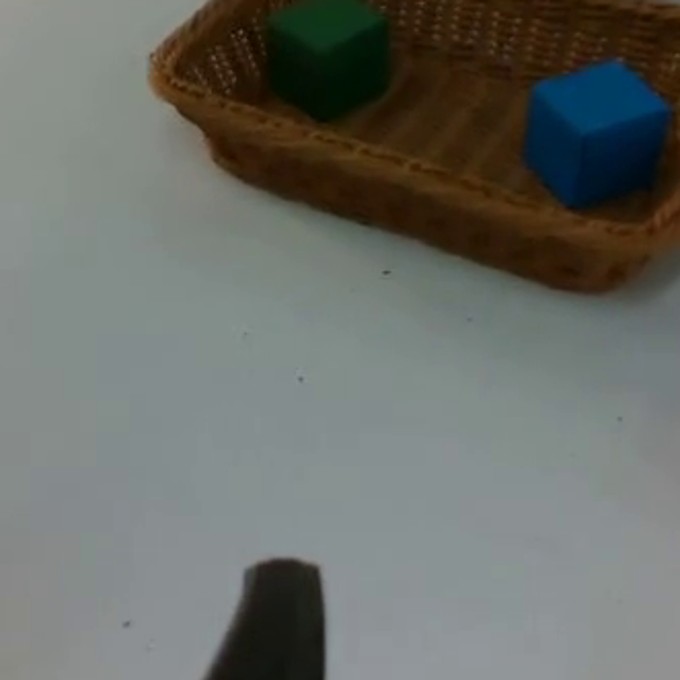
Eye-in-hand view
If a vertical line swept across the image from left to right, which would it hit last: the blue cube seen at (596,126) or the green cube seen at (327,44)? the blue cube
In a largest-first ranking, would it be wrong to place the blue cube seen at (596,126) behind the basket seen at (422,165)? no
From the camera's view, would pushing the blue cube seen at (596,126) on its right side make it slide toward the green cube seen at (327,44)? yes
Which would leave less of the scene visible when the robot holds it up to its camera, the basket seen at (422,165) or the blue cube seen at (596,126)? the basket
